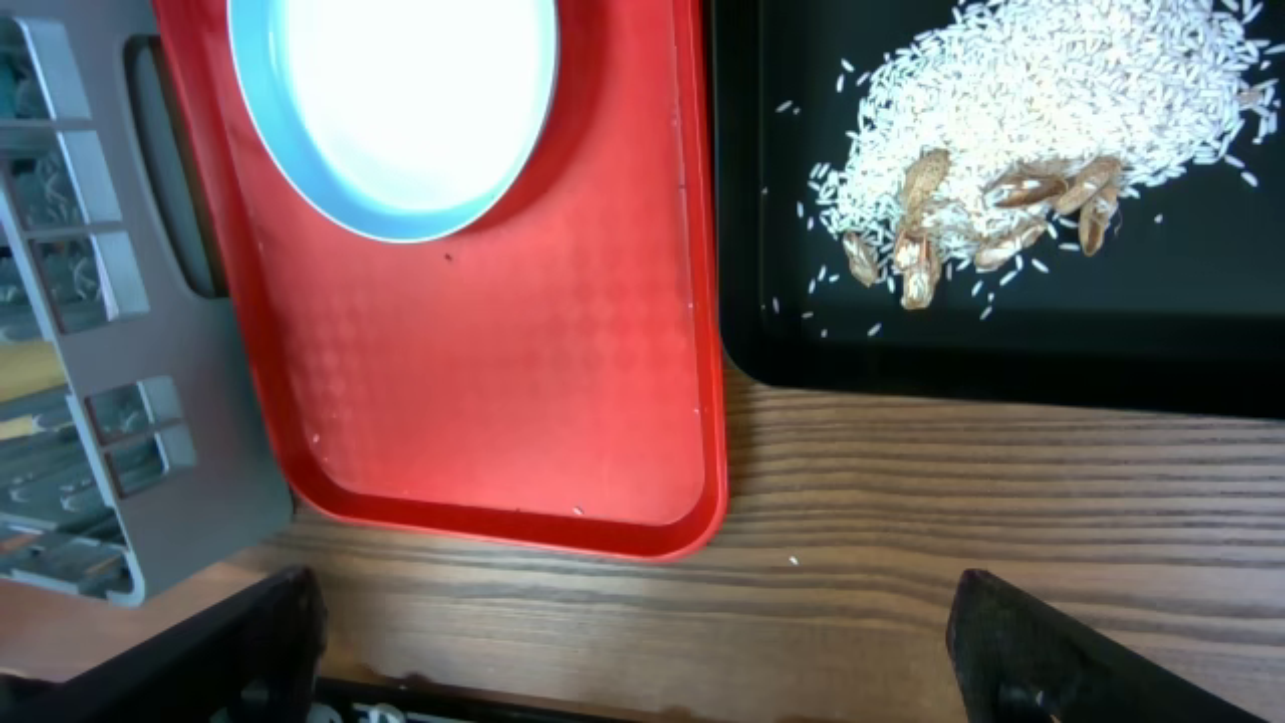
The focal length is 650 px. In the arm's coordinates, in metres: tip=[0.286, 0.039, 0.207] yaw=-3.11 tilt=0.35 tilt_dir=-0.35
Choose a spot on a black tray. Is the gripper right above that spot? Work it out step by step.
Black tray: pixel (1145, 330)
Going straight down, the gripper lands at: (793, 303)
Offset right in the image ≈ 0.133 m
Offset up in the image ≈ 0.000 m
Image right, in the arm's axes = (cos(yaw), sin(yaw)) = (cos(-3.11), sin(-3.11)) = (-1.000, -0.032)
Image up, in the arm's axes = (-sin(yaw), cos(yaw)) = (0.032, -1.000)
Move = offset right × image right + offset up × image up = 0.133 × (-1.000, -0.032) + 0.000 × (0.032, -1.000) = (-0.133, -0.004) m
Target = tip + move = (0.286, 0.039) + (-0.133, -0.004) = (0.153, 0.035) m
Length of the move = √((-0.133)² + (-0.004)²) = 0.133 m
Lined up (within 0.02 m)? 0.133 ≥ 0.02, so no
